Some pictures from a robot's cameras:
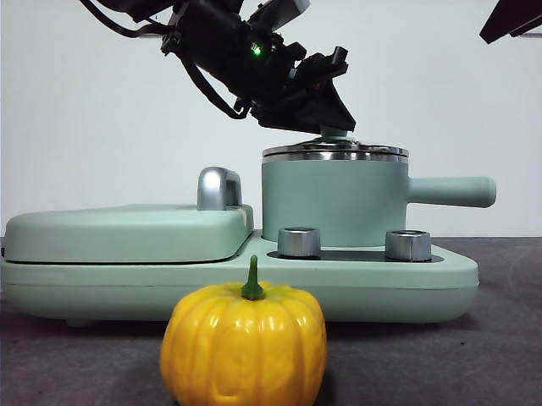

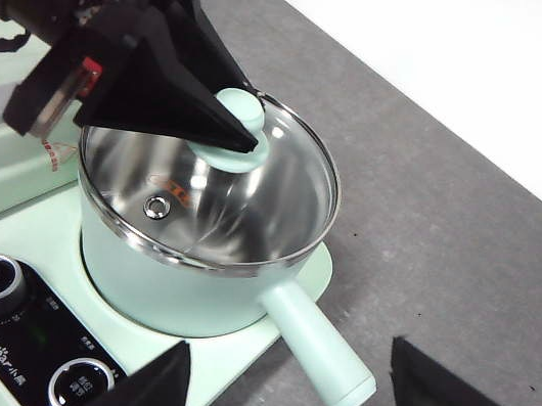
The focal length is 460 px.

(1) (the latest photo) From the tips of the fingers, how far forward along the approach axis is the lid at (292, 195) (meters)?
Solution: 0.203 metres
